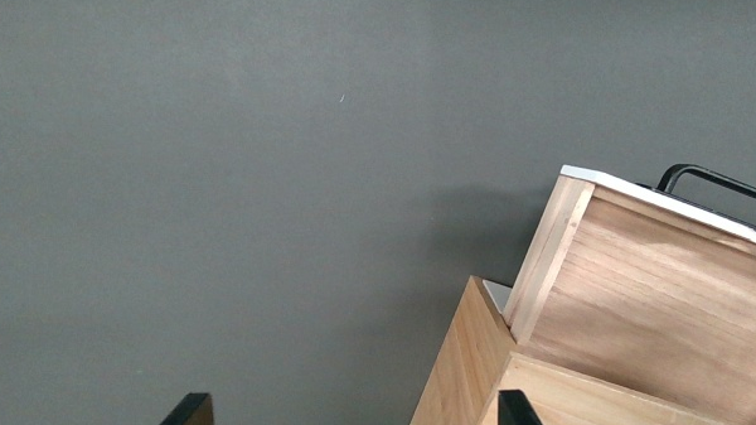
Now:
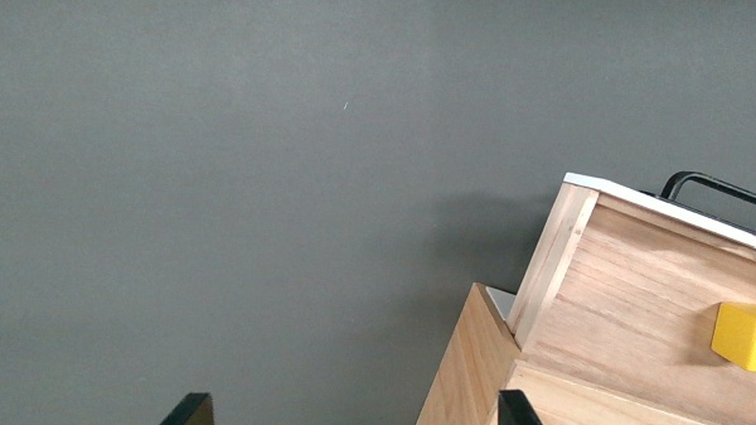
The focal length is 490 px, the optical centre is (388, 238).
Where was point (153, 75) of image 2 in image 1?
[148, 67]
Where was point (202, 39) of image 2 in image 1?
[197, 31]
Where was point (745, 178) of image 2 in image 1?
[742, 171]
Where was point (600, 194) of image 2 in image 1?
[596, 187]
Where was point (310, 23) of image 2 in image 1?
[306, 15]
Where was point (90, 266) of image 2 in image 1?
[86, 259]
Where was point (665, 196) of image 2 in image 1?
[662, 188]
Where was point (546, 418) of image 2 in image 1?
[541, 410]
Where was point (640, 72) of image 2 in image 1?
[638, 65]
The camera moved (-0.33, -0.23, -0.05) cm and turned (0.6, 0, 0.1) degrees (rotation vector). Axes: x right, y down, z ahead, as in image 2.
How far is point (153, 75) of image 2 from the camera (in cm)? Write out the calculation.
Match in image 1: (148, 67)
Lens distortion: small
With the camera's turn undone = (148, 67) rotated by (-0.6, 0, -0.1) degrees = (149, 73)
Shift in x = 149 - 153 = -4 px, too small to triangulate
Depth ≈ 53.5 cm
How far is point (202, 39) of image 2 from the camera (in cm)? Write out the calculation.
Match in image 1: (197, 31)
Lens distortion: small
With the camera's turn undone = (197, 31) rotated by (-0.6, 0, -0.1) degrees = (197, 37)
Shift in x = 197 - 202 = -5 px, too small to triangulate
Depth ≈ 52.6 cm
